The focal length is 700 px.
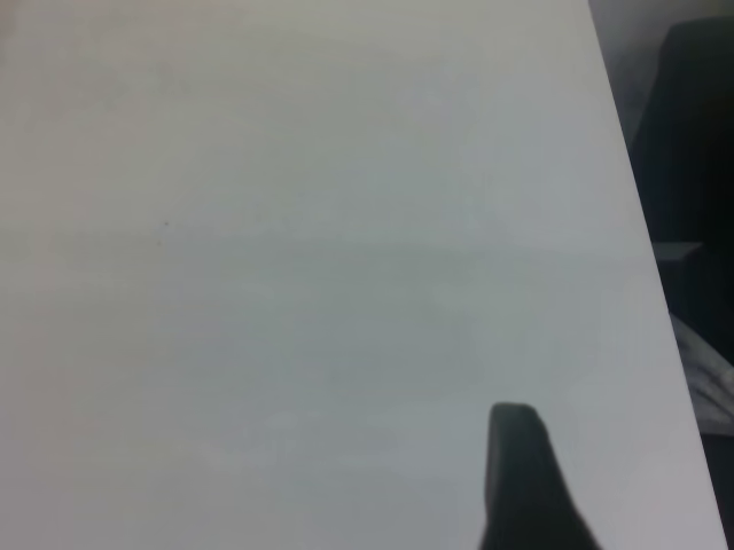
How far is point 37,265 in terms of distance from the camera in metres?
0.489

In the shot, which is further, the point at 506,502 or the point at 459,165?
the point at 459,165

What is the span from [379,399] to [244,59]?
0.327 metres

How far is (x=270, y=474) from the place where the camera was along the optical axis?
428mm

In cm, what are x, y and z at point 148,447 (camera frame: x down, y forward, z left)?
(10.3, 43.2, 13.1)

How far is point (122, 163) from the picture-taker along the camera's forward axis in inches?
21.17

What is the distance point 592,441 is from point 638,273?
14.1 cm

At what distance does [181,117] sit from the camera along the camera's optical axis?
56.6 cm

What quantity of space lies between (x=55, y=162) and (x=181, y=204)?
0.103m

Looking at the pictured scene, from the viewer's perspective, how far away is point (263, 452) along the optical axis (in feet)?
1.428

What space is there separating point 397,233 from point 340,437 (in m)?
0.164

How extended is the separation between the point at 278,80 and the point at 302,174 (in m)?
0.103

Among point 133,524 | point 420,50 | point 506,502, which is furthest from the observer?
point 420,50

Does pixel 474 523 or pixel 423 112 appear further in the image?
pixel 423 112

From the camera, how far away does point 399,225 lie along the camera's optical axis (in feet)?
1.736

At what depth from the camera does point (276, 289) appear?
49.4 cm

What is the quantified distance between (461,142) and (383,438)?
0.260m

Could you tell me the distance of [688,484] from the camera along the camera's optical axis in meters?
0.442

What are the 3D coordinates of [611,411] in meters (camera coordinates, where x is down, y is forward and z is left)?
(0.087, 0.464, -0.166)

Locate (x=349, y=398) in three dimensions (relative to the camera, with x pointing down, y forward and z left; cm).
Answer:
(7.7, 45.7, 0.8)

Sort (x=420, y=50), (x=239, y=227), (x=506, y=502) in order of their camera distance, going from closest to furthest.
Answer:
(x=506, y=502) → (x=239, y=227) → (x=420, y=50)

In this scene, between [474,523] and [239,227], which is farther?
[239,227]

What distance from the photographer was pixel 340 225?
0.525m
